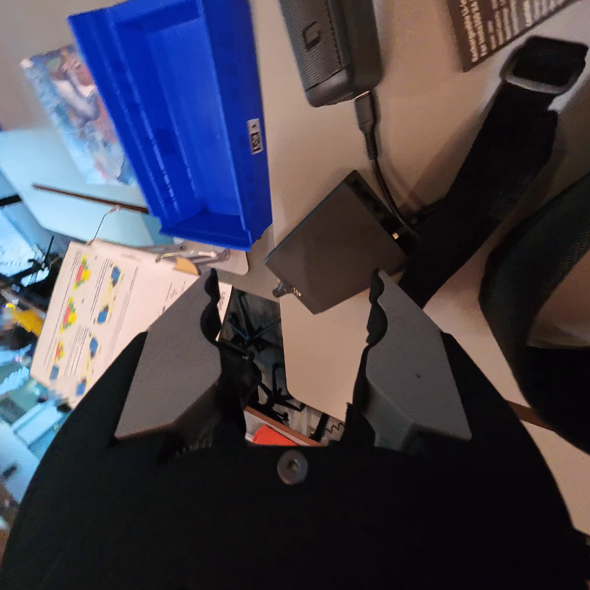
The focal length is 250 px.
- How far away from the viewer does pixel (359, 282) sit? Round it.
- About 18 centimeters from the camera.
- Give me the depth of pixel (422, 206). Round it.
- Around 16 centimeters.
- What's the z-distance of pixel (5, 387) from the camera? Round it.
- 445 centimeters, roughly.
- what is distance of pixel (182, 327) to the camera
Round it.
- It's about 9 centimeters away.
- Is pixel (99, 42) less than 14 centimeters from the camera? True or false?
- False
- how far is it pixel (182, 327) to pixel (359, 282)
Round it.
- Approximately 13 centimeters.
